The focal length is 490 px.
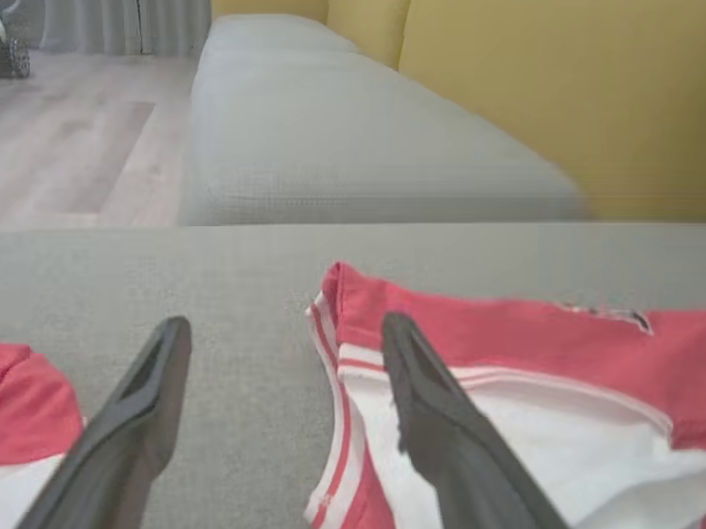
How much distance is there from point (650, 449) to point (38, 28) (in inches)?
158.00

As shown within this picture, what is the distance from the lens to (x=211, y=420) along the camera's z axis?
0.734ft

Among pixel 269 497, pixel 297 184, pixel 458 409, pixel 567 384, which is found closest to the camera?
pixel 458 409

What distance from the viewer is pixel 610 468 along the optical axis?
0.196 meters

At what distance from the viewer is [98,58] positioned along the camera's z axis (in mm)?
3070

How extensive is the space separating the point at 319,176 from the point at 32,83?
2.455 meters

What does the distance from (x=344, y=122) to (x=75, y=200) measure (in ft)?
2.873

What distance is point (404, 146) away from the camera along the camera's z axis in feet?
2.302

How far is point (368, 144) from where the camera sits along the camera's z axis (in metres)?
0.694

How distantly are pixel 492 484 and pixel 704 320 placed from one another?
306 mm

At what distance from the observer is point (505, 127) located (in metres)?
0.983

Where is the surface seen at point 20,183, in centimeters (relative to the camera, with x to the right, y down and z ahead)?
(-95.4, -24.0, 128.5)

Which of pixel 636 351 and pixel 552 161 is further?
pixel 552 161

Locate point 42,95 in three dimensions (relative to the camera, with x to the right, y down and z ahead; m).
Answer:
(-1.454, -0.803, 2.122)

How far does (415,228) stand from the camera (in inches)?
18.18

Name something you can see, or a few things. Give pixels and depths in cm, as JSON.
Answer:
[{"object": "garment", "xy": [640, 376], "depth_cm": 25.8}]

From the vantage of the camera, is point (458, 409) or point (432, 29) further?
point (432, 29)

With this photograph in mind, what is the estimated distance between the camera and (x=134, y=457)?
0.066 metres
